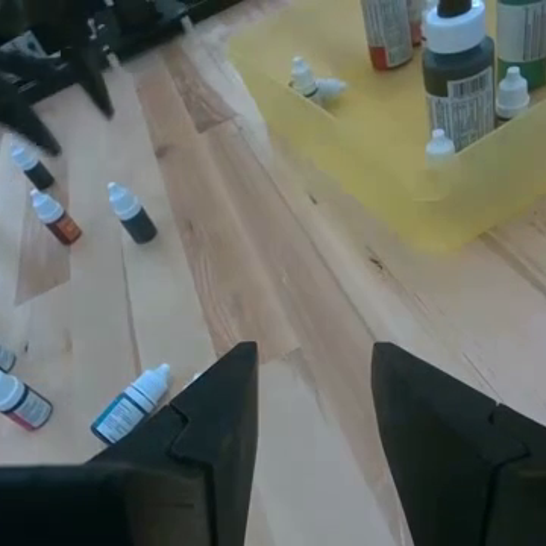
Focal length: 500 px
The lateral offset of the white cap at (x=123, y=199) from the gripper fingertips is 11 centimeters left.
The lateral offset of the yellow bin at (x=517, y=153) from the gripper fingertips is 11 centimeters right.
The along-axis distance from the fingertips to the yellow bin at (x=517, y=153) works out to 14 centimeters.
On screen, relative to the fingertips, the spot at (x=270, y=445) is lower.
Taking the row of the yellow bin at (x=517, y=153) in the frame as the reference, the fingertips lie below it.
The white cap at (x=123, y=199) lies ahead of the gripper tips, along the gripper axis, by 24 centimeters.
